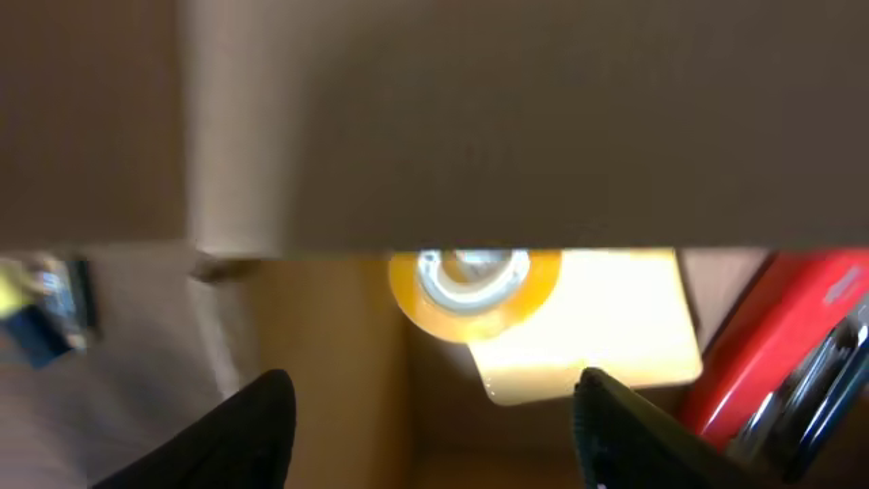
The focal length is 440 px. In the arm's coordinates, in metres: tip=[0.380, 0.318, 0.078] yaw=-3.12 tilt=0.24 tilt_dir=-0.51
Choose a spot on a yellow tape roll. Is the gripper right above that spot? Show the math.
Yellow tape roll: at (456, 326)
Going straight down, the gripper lands at: (468, 292)
Error right in the picture ~ -0.003 m
Error up in the picture ~ -0.012 m
Picture right, in the arm's axes = (cos(yaw), sin(yaw)) = (cos(-3.12), sin(-3.12)) = (-1.000, -0.022)
Picture up, in the arm's axes = (-sin(yaw), cos(yaw)) = (0.022, -1.000)
Move = error right * picture right + error up * picture up = -0.003 * (-1.000, -0.022) + (-0.012) * (0.022, -1.000) = (0.003, 0.012) m
New position = tip + move = (0.380, 0.318) + (0.003, 0.012) = (0.383, 0.330) m
Length of the move = sqrt(0.003**2 + 0.012**2) = 0.012 m
Lined up (within 0.02 m)? 0.012 < 0.02, so yes
